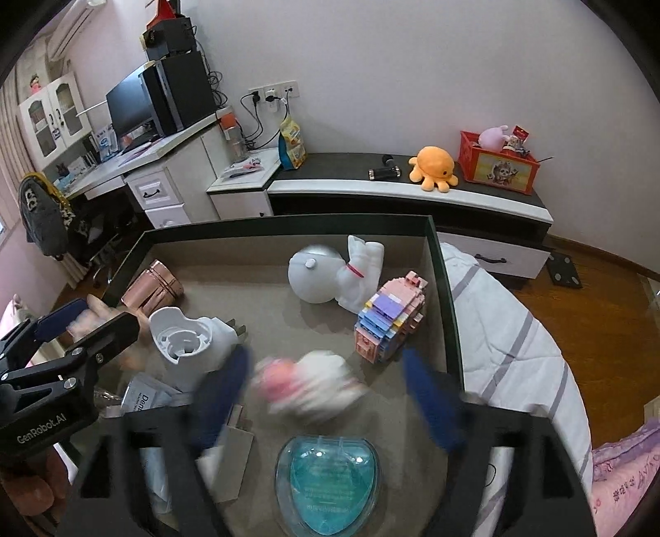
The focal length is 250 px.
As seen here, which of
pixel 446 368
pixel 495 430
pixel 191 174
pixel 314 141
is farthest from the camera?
pixel 314 141

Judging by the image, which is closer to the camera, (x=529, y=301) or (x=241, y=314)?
(x=241, y=314)

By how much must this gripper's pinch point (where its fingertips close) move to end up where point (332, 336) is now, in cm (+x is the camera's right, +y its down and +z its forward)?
(0.4, 0.2, 5.3)

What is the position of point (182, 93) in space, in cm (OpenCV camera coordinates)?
(-60.4, -80.2, 71.9)

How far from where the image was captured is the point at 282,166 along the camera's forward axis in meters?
1.055

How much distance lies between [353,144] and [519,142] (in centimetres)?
79.3

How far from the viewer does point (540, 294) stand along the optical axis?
91.4 centimetres

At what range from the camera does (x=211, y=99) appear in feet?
2.930

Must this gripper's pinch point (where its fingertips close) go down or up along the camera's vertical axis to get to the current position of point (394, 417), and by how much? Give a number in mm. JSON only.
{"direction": "down", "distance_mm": 47}

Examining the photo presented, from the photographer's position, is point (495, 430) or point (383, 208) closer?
point (495, 430)

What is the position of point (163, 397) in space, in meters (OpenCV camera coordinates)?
(-0.104, 0.073, 0.127)

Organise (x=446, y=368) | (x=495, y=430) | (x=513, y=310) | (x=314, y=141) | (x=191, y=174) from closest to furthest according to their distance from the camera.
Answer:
(x=495, y=430), (x=446, y=368), (x=513, y=310), (x=191, y=174), (x=314, y=141)

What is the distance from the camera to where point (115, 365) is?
17.2 centimetres

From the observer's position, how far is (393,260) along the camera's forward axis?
0.658ft

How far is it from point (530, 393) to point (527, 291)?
45.80 inches

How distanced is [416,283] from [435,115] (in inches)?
43.43

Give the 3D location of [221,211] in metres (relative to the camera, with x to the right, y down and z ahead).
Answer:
(-0.483, -0.334, 1.082)

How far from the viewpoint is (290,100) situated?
94.8 cm

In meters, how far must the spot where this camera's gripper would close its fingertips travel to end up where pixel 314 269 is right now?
0.061

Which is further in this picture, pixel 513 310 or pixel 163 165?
pixel 163 165

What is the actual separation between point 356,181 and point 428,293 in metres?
0.832

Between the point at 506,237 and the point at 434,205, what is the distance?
33.7 cm

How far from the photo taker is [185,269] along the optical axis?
0.245 meters

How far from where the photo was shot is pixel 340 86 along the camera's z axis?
0.860 metres

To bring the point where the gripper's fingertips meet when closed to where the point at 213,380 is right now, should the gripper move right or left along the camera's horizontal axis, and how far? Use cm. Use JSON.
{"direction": "left", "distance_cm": 4.1}

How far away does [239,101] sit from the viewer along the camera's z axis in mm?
973

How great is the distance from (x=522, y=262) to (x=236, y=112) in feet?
4.953
